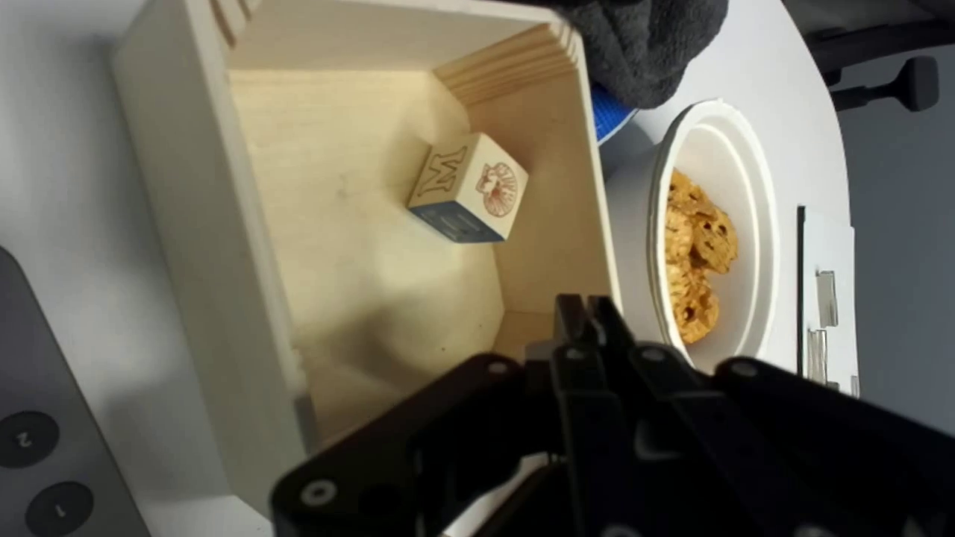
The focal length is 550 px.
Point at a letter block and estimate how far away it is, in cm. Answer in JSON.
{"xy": [465, 189], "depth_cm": 19.3}
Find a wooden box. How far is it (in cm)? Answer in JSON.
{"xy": [254, 246], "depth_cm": 11.3}
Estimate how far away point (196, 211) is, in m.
0.128
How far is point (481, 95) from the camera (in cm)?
22.2
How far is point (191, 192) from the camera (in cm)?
12.7
